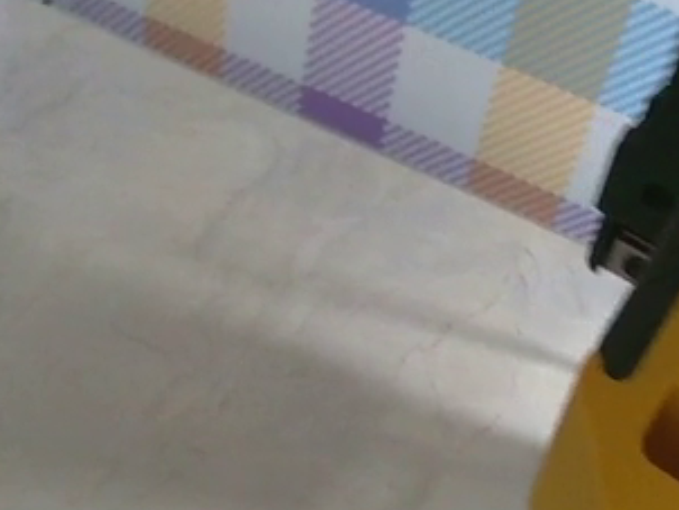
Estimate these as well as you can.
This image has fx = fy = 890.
- depth at the point at x=248, y=64: 87.5cm.
- point-to-point distance the point at x=243, y=228–the point at x=248, y=64: 29.8cm.
- range to the point at x=457, y=225: 67.0cm.
- lens-to-point at x=482, y=120 distance: 77.2cm.
